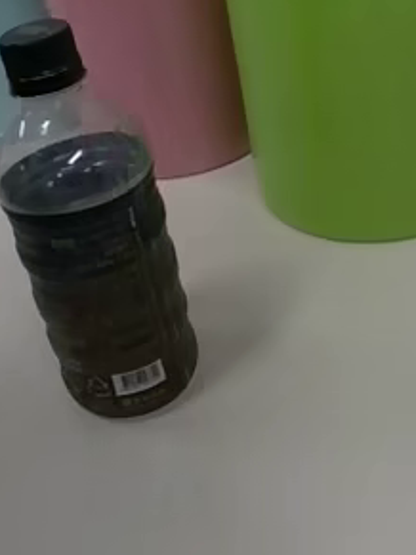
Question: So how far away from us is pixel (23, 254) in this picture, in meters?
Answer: 0.318 meters

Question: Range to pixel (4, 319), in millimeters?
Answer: 445 millimeters

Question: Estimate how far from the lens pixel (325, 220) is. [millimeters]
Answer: 450 millimeters

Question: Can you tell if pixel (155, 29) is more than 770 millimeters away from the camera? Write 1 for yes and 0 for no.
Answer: 0

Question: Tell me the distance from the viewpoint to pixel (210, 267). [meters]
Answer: 0.456 meters

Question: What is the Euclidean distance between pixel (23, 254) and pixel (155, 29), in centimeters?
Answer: 22.5 centimeters

